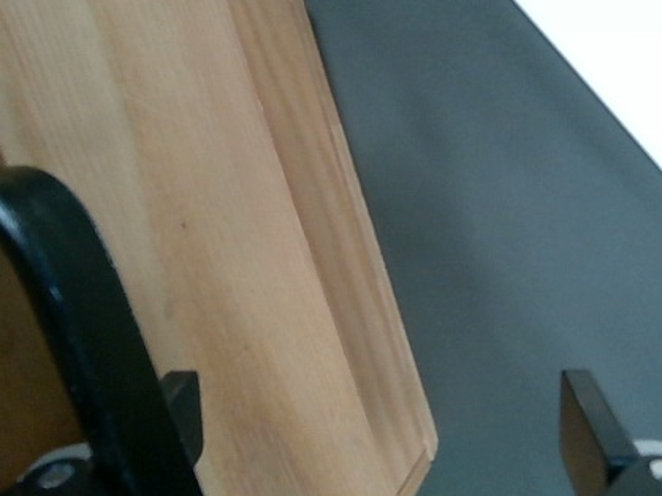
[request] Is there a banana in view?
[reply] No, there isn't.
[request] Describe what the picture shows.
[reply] A close view from a gripper camera looks over a piece of light wood beside a dark grey surface, with a shiny black curved object at the lower left.
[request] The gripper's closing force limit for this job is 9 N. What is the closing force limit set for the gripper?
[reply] 9 N
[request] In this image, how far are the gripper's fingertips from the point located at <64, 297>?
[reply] ~8.1 cm
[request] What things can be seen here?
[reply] A light wooden board or panel, a dark grey surface, a curved black object, two dark gripper fingers and a bright white area.
